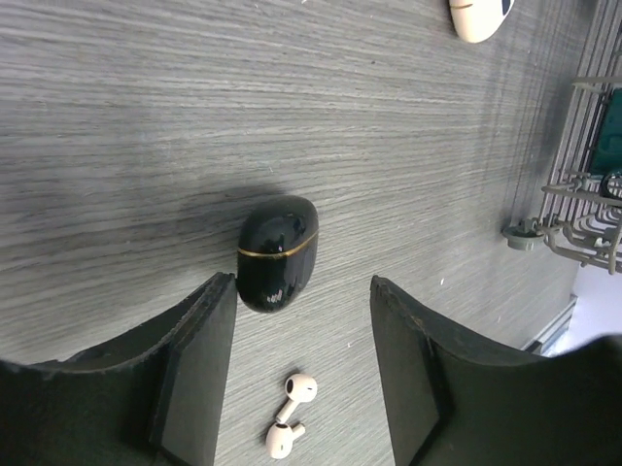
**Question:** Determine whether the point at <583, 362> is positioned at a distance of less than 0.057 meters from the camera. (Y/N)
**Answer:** Y

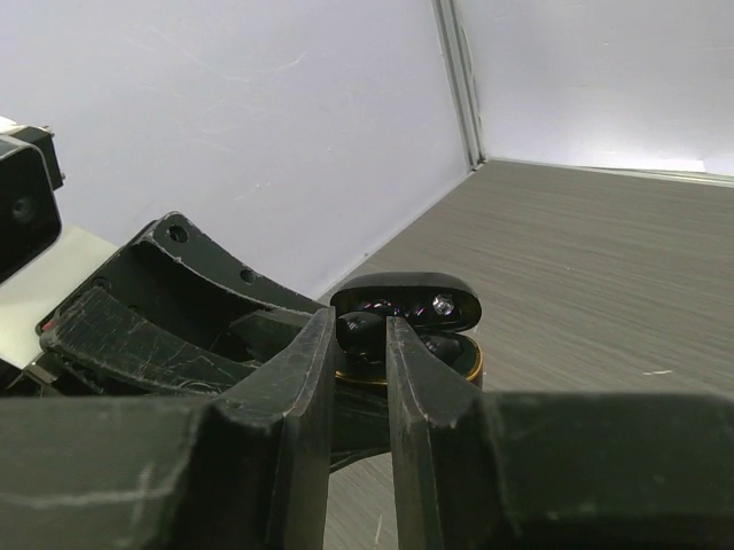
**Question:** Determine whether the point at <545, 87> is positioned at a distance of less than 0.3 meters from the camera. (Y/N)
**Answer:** N

